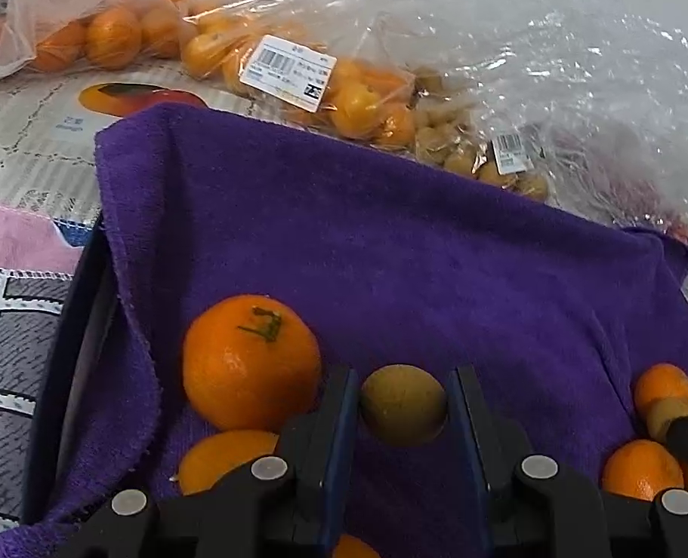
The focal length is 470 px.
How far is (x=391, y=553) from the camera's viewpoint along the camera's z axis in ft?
0.424

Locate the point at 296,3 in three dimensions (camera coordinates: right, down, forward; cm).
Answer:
(-3.5, -17.5, 25.9)

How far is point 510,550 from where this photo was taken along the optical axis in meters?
0.062

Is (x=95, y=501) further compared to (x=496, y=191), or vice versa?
(x=496, y=191)

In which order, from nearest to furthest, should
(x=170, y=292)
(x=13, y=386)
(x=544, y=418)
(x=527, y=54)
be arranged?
(x=13, y=386), (x=170, y=292), (x=544, y=418), (x=527, y=54)

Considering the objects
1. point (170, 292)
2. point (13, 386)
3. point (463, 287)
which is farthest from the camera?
point (463, 287)

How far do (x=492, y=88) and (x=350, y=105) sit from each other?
4.01 inches

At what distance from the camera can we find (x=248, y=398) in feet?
0.400

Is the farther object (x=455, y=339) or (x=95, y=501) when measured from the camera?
(x=455, y=339)

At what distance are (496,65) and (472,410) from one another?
10.74 inches

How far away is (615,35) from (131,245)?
0.313 metres

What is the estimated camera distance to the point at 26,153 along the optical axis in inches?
7.28

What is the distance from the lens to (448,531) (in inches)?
5.52

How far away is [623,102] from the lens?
26.0 cm

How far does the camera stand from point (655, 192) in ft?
0.981

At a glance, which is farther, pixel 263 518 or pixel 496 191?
pixel 496 191

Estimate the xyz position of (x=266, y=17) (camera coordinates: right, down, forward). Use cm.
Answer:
(-5.4, -16.6, 26.2)

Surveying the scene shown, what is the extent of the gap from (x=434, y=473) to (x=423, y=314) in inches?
2.91

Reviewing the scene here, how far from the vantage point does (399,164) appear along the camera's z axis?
22.2 centimetres

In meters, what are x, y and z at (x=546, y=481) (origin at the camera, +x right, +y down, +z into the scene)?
(0.034, 0.035, 0.069)

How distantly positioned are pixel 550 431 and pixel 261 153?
0.179 meters

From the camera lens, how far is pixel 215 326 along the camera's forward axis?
0.418 ft

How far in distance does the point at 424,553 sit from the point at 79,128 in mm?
248
